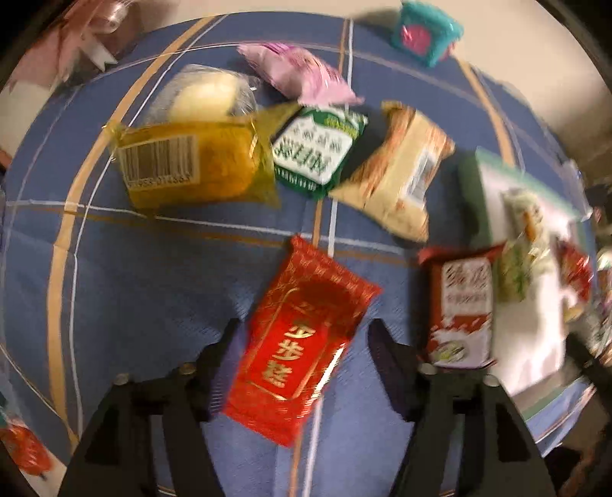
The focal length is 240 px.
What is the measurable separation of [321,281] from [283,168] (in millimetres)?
64

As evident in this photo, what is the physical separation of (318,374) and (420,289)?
8.3 cm

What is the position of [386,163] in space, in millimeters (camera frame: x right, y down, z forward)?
(42, -51, 108)

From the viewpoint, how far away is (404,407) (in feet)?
0.21

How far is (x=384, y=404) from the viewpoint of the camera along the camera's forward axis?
0.12 m

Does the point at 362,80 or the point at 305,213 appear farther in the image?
the point at 362,80

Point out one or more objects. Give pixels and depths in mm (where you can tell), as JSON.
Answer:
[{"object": "yellow packet", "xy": [191, 164]}, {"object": "clear-wrapped bun", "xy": [207, 96]}, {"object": "brown milk packet", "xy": [463, 306]}, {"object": "pink packet", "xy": [302, 73], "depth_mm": 124}, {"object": "beige packet", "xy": [398, 172], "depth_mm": 108}, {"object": "green-white packet", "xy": [318, 149], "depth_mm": 121}]

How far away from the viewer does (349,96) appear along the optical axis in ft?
0.50

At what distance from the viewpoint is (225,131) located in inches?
3.49

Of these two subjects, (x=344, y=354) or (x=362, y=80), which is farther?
(x=362, y=80)

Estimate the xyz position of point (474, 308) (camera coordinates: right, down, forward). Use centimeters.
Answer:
(9.2, 2.5, 10.2)

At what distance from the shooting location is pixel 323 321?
120 millimetres

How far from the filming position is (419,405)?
6.1cm

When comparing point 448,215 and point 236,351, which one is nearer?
point 236,351

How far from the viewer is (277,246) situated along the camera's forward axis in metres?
0.14

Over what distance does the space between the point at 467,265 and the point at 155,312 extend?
186 millimetres

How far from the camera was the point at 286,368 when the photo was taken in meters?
0.11

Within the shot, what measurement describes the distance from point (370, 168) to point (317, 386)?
0.12 meters
